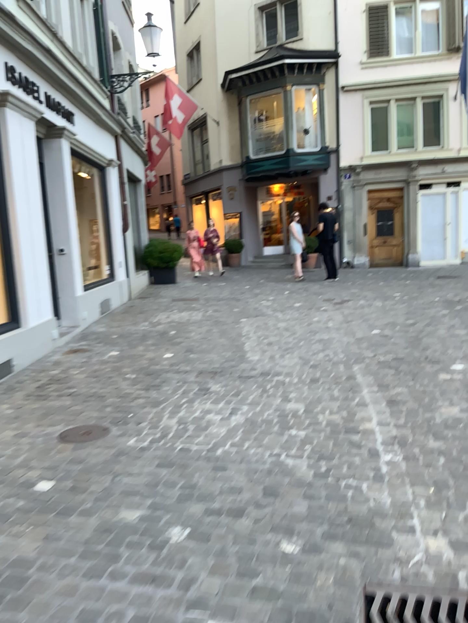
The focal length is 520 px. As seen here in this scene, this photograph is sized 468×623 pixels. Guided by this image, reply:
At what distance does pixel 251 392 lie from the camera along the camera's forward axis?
416 cm

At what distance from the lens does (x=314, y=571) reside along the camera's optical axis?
1995 mm

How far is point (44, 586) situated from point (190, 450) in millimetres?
1268

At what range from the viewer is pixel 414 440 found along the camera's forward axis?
123 inches

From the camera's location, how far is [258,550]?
2133mm

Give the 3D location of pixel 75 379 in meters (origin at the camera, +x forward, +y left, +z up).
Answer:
(4.55, 1.38, -0.66)

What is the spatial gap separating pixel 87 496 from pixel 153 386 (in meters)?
1.75

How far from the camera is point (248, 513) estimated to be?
241cm

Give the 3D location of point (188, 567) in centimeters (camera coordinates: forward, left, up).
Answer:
(203, 18, -103)

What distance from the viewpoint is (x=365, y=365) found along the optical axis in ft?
15.8

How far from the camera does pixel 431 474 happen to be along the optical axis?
8.82ft

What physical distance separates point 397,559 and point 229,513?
76 centimetres

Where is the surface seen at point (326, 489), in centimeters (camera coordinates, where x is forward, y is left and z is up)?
(261, -47, -93)

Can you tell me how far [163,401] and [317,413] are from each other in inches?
45.9

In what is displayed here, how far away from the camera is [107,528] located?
7.58 feet

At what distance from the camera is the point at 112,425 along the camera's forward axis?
350 centimetres

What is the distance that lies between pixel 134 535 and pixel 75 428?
1372mm

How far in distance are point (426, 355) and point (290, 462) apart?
2.62 meters
